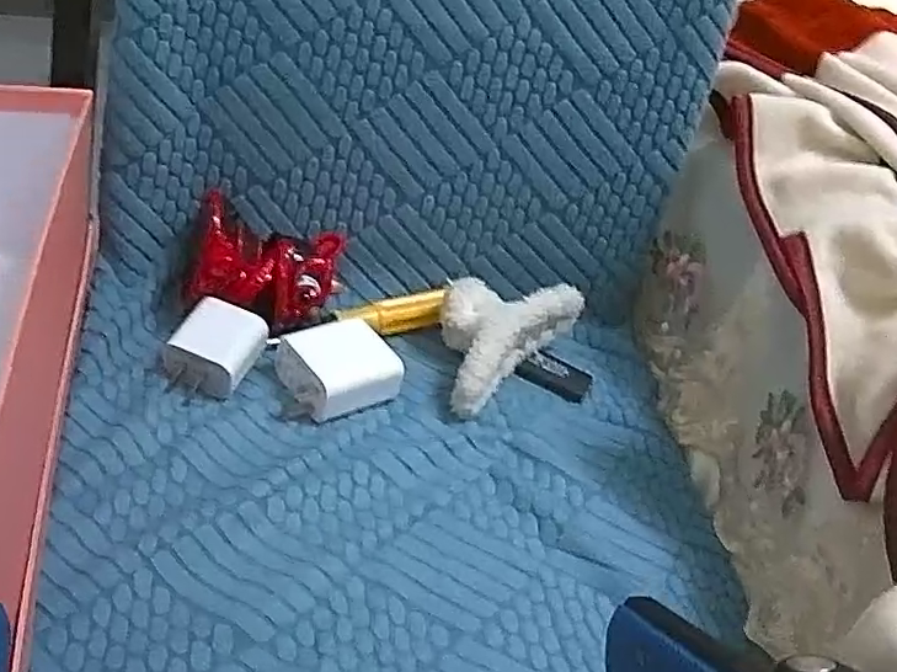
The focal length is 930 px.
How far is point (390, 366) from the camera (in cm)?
50.1
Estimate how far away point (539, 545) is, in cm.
45.6
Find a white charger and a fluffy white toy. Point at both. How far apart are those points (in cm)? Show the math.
White charger: at (337, 366), depth ≈ 49.3 cm
Fluffy white toy: at (495, 332), depth ≈ 51.7 cm
Difference across the image ≈ 9.2 cm
Depth difference = 51.7 - 49.3 = 2.4 cm
Total distance = sqrt(difference across the image^2 + depth difference^2) = sqrt(9.2^2 + 2.4^2) = 9.5 cm
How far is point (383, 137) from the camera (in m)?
0.528
